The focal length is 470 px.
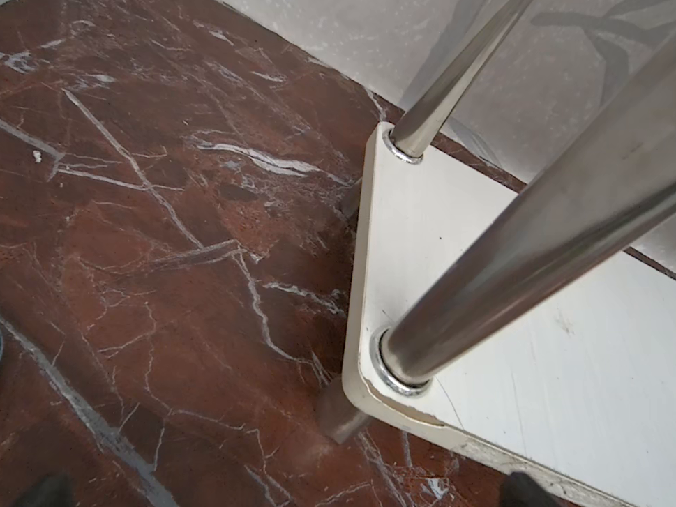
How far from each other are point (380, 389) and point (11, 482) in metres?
0.146

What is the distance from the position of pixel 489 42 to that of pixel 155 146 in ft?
0.703

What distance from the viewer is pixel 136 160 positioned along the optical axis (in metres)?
0.290

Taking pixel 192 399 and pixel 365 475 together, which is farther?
pixel 365 475

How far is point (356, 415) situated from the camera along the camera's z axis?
0.233 meters

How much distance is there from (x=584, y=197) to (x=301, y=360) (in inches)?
6.76

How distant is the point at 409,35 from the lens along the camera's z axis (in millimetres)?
501

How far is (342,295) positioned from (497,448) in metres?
0.130

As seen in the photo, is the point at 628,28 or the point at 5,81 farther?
the point at 628,28

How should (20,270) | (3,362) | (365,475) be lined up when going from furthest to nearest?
(365,475), (20,270), (3,362)

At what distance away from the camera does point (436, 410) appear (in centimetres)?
20.5

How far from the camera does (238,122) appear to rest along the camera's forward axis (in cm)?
36.4

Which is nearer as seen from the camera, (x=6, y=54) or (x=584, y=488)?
(x=584, y=488)

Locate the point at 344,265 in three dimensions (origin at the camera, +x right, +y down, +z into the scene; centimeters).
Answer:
(0.3, 0.7, 32.8)

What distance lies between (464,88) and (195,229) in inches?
7.06

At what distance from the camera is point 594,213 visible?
0.136 meters

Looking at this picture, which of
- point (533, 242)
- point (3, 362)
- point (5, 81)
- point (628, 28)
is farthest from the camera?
point (628, 28)

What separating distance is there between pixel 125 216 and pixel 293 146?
159mm

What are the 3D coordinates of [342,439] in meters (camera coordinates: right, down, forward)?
(0.001, 0.088, 0.244)

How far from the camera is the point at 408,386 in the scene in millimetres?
202

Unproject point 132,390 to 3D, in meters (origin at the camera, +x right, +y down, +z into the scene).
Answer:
(-0.095, 0.059, 0.210)

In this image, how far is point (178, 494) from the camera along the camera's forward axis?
0.197 metres

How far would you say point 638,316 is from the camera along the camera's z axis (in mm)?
342
